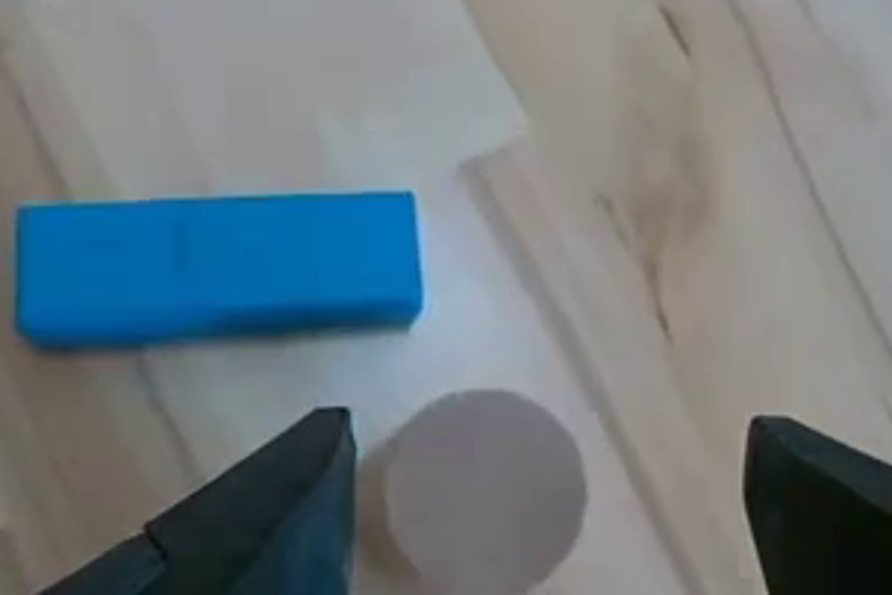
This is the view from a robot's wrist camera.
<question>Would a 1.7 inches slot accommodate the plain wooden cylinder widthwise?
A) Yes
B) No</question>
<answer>A</answer>
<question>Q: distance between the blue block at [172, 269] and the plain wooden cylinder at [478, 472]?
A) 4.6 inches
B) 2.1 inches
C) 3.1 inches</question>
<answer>C</answer>
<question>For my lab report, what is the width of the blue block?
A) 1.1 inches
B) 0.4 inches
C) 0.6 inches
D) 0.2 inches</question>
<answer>A</answer>
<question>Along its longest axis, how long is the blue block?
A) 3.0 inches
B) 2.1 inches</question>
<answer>A</answer>
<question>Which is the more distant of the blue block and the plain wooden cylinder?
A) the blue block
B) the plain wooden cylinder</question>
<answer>A</answer>
